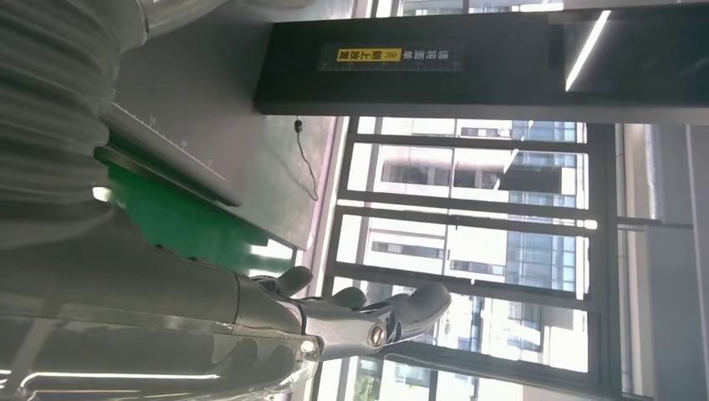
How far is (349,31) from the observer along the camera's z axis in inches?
19.45

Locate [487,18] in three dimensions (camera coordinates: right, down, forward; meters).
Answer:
(0.169, -0.236, 0.451)

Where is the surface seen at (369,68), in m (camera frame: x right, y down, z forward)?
(0.021, -0.179, 0.471)

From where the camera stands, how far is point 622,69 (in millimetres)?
398

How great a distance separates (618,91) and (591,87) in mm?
27

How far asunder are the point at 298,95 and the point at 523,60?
283 millimetres

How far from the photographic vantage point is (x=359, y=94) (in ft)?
1.523

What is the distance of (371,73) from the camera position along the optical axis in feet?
1.537

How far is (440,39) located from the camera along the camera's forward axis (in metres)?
0.459

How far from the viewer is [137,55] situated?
30.6 cm

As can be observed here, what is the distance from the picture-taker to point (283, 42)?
511mm

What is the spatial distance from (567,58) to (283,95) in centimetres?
35.1

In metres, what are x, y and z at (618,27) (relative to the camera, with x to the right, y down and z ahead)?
(0.306, -0.205, 0.411)

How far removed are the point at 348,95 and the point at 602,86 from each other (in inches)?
11.55

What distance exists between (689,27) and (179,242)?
2.124 feet

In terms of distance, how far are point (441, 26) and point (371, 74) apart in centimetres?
11.0

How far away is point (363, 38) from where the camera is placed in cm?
48.7

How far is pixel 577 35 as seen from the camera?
0.419 meters
